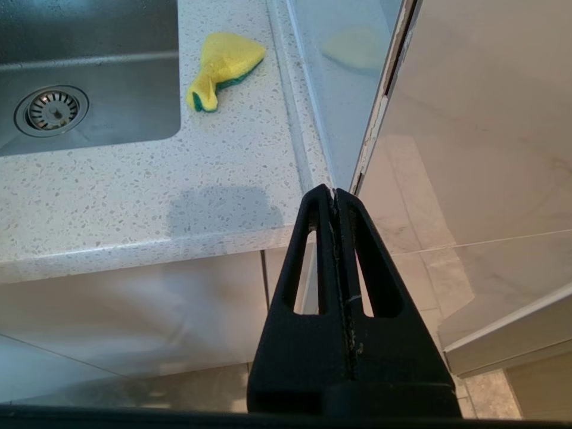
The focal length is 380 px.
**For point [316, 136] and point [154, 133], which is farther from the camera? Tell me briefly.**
My answer is point [154, 133].

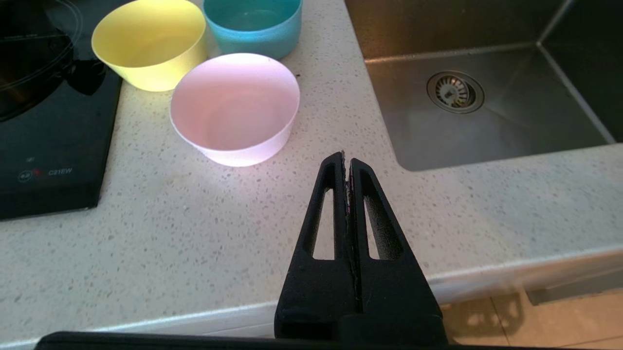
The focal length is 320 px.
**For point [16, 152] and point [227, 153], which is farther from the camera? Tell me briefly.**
My answer is point [16, 152].

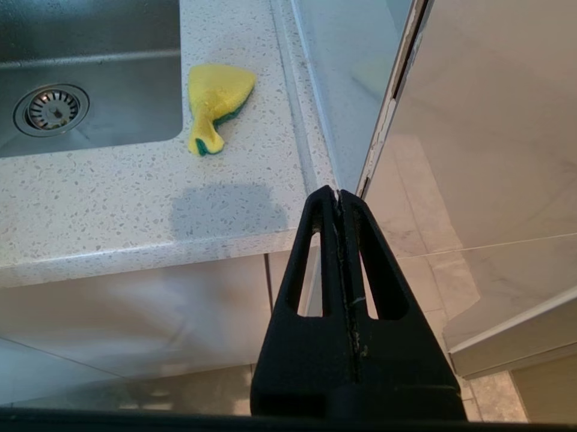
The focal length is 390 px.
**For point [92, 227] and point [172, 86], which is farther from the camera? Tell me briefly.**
My answer is point [172, 86].

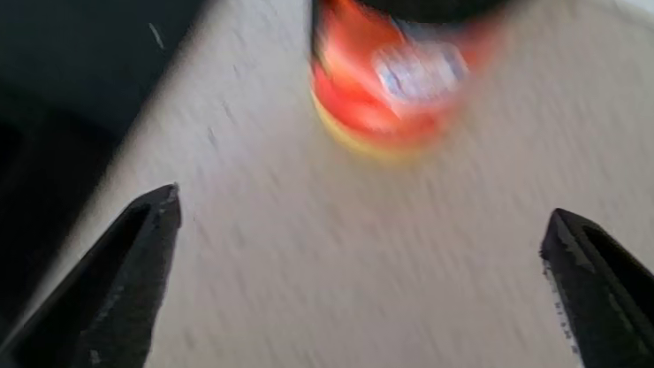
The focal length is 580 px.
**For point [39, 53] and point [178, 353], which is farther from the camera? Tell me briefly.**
My answer is point [39, 53].

